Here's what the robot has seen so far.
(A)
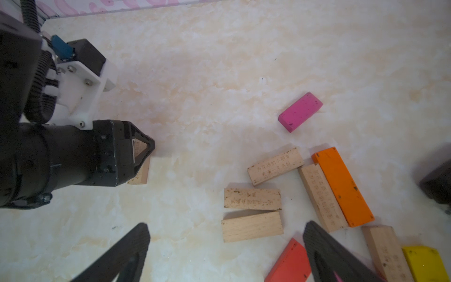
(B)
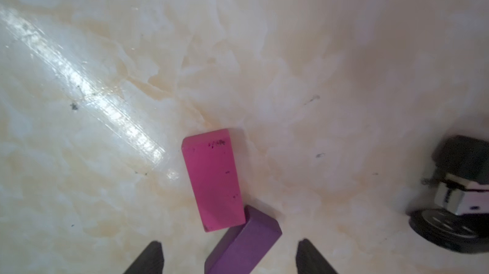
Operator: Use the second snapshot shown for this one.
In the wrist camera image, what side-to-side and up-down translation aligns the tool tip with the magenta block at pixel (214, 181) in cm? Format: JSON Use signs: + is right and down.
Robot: {"right_cm": -0.8, "down_cm": -0.9}
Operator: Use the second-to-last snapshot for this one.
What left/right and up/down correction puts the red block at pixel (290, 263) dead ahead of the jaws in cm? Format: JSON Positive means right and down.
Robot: {"right_cm": 7.7, "down_cm": 11.2}
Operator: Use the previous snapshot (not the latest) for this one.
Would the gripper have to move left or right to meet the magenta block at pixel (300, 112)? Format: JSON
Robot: {"value": "right"}
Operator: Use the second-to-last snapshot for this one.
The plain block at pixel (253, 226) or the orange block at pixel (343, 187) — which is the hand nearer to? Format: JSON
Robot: {"value": "plain block"}
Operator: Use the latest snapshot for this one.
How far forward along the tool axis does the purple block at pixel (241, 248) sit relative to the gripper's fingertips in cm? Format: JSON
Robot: {"value_cm": 3.5}
